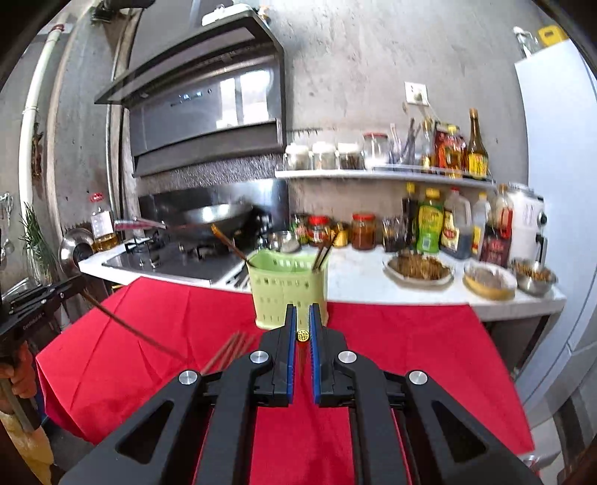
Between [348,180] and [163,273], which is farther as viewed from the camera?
[348,180]

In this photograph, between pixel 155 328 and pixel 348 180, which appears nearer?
pixel 155 328

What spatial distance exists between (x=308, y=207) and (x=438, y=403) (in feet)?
2.93

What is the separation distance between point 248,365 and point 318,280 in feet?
1.04

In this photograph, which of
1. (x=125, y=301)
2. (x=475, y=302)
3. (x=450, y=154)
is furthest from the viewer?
(x=450, y=154)

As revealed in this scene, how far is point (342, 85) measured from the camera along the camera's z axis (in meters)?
0.69

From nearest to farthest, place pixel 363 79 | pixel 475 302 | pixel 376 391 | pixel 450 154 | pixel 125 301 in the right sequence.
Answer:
pixel 376 391, pixel 475 302, pixel 125 301, pixel 450 154, pixel 363 79

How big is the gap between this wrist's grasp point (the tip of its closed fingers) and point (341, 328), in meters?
0.33

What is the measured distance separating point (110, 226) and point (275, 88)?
47.47 inches

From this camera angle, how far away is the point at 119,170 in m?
1.04

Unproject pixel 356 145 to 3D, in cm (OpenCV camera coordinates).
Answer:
(18.5, -36.2, 68.7)

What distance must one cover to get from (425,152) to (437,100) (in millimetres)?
262

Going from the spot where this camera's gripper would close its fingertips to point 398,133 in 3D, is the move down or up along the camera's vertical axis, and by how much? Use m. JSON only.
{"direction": "up", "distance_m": 0.448}

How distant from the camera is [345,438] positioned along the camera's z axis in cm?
21.6

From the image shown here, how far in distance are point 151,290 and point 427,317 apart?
2.409ft

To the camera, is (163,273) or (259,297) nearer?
(259,297)

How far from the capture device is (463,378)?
0.26 meters

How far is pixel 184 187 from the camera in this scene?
1.00 meters

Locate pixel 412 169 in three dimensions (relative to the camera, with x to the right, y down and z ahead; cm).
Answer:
(37.1, -28.5, 66.6)

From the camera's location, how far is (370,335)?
401 millimetres

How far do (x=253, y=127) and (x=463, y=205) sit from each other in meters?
0.85

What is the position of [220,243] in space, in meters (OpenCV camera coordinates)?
(-0.291, -0.041, 0.795)

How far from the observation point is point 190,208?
103.1cm

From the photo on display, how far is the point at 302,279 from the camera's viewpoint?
0.38 metres

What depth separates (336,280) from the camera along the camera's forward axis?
632 millimetres

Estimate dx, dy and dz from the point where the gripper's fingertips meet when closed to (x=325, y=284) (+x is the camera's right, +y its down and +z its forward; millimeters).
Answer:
(42, 16, 278)

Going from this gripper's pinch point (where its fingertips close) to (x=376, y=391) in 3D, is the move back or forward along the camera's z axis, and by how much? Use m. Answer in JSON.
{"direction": "back", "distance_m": 0.072}
